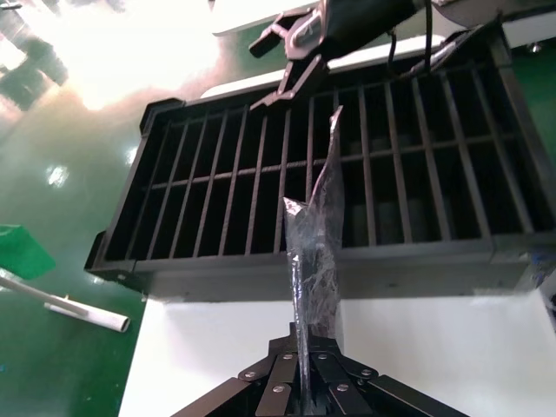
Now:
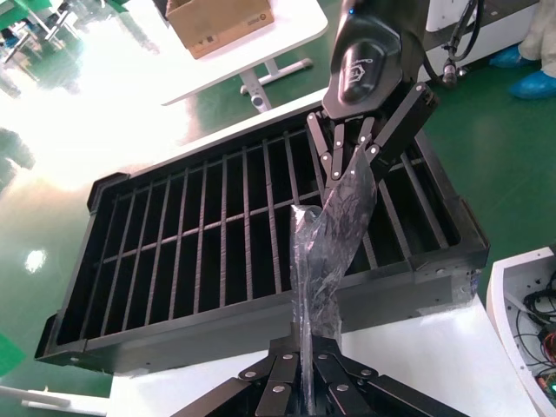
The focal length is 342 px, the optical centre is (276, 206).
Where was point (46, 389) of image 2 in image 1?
[67, 297]
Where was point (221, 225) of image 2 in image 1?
[281, 169]
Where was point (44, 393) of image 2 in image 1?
[65, 300]
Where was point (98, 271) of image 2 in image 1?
[146, 195]
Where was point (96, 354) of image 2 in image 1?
[142, 275]
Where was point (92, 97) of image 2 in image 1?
[131, 18]
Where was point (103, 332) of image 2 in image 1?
[150, 256]
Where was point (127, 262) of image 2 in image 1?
[176, 192]
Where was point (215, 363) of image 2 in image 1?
[250, 304]
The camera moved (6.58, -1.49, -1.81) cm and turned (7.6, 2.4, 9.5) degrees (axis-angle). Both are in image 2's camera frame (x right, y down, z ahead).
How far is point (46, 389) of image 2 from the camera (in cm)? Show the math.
In image 1: (67, 297)
Lens distortion: small
With the camera's turn undone = (67, 297) rotated by (-7.6, -2.4, -9.5) degrees = (58, 389)
Parallax in x = 58 - 46 = 12 px
Pixels from centre = 58 - 276 = -218 px
Depth = (focal length * move right - pixels from centre * move ahead) / parallax = (342 * 6.58 - (-218) * (-1.81)) / 12 = (2250.36 - 394.58) / 12 = 1855.78 / 12 = 154.6 cm
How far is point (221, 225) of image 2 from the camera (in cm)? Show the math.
In image 1: (281, 169)
Lens distortion: small
With the camera's turn undone = (281, 169) rotated by (-7.6, -2.4, -9.5) degrees = (264, 215)
Parallax in x = 264 - 221 = 43 px
Pixels from centre = 264 - 276 = -12 px
Depth = (focal length * move right - pixels from centre * move ahead) / parallax = (342 * 6.58 - (-12) * (-1.81)) / 43 = (2250.36 - 21.72) / 43 = 2228.64 / 43 = 51.8 cm
